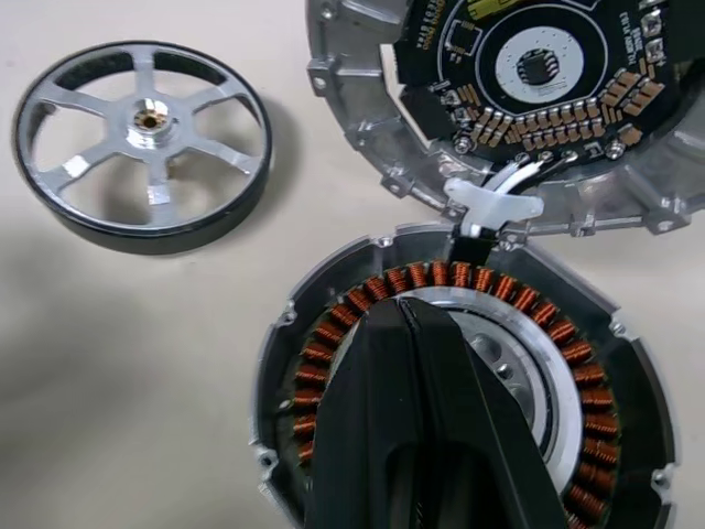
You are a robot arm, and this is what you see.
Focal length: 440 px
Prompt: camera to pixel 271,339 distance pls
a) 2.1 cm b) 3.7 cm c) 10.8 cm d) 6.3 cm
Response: c

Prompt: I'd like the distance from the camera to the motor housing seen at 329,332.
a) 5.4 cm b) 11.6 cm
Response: b

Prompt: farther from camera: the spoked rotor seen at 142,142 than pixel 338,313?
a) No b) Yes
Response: b

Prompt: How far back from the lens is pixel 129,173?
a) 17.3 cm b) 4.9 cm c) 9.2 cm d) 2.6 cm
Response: a

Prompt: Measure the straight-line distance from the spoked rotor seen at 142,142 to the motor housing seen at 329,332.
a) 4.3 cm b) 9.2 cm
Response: b

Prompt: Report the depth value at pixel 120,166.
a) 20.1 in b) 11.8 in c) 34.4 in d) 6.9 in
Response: d

